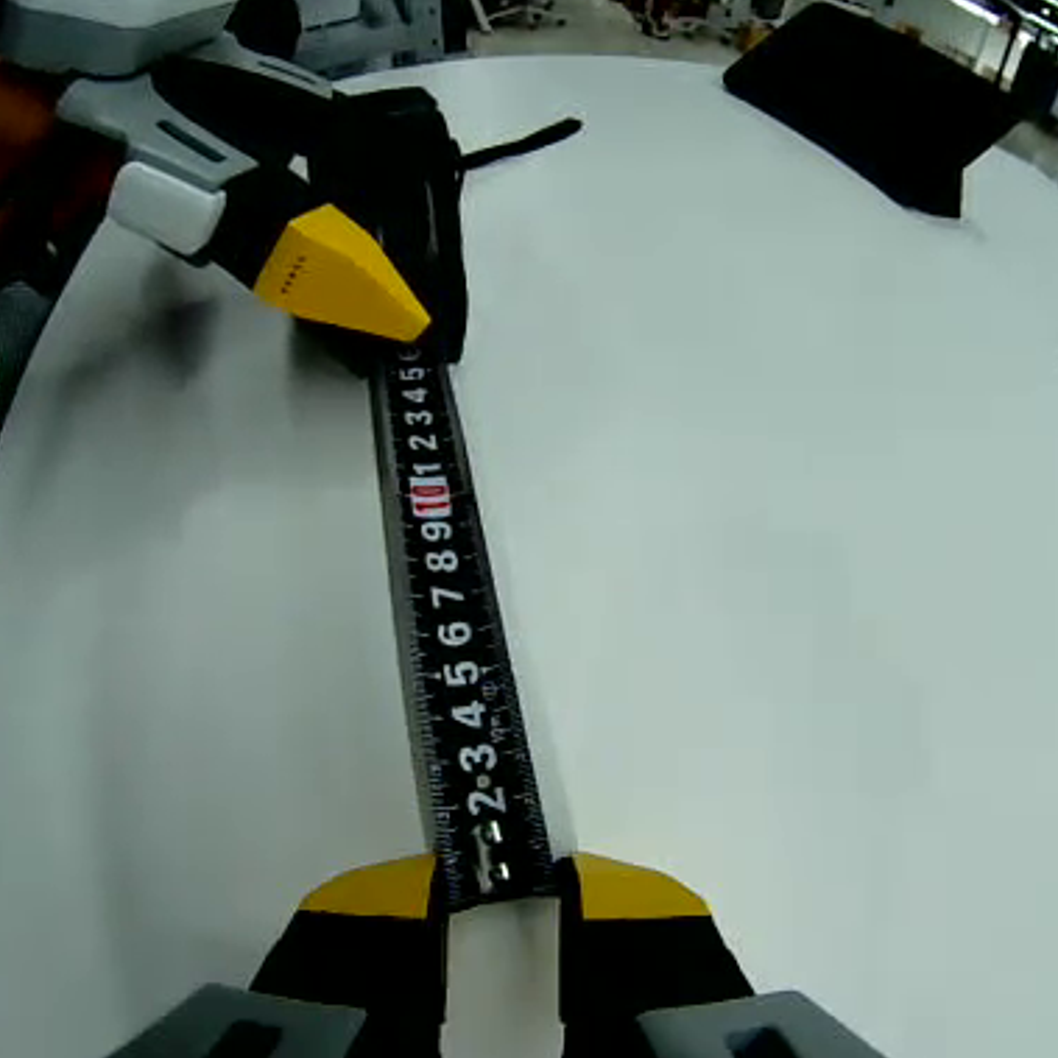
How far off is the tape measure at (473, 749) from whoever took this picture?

around 117 mm

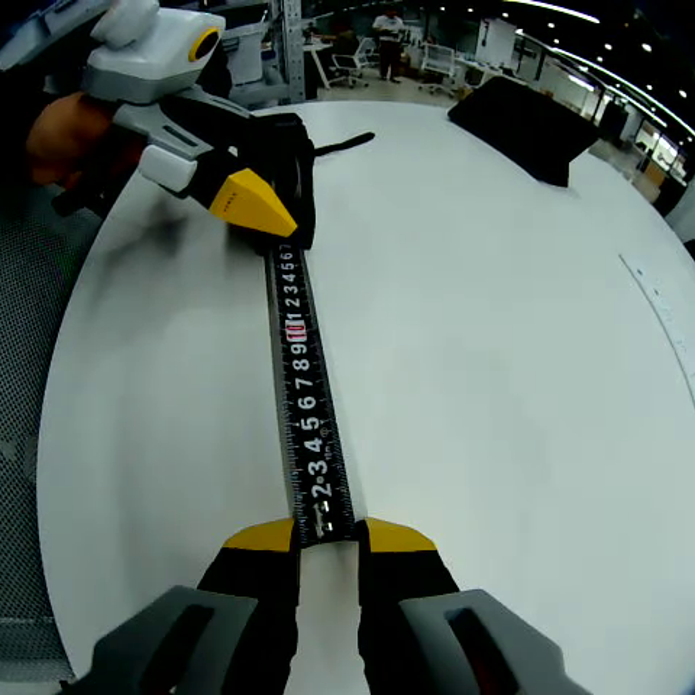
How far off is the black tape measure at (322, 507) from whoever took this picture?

around 108 mm

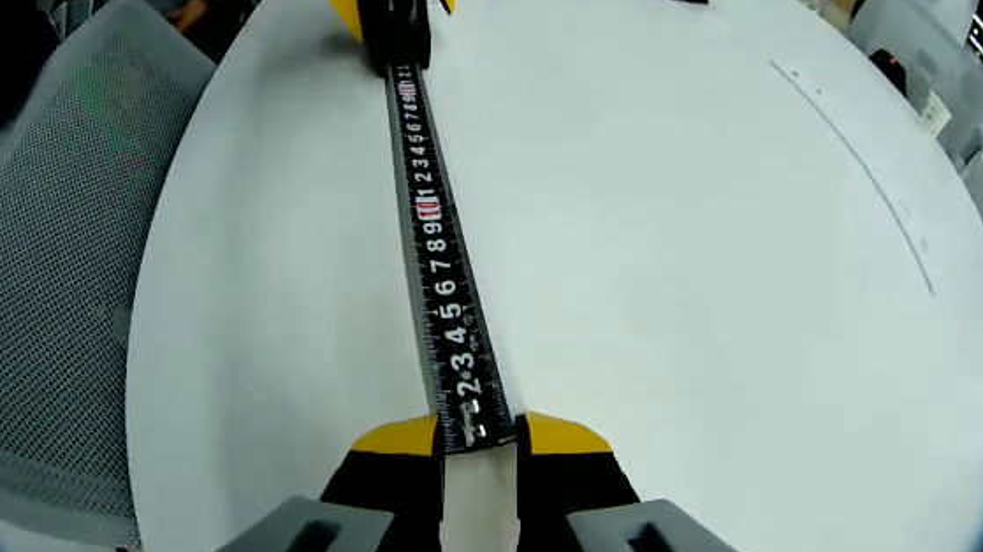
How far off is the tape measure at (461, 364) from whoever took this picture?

around 127 mm

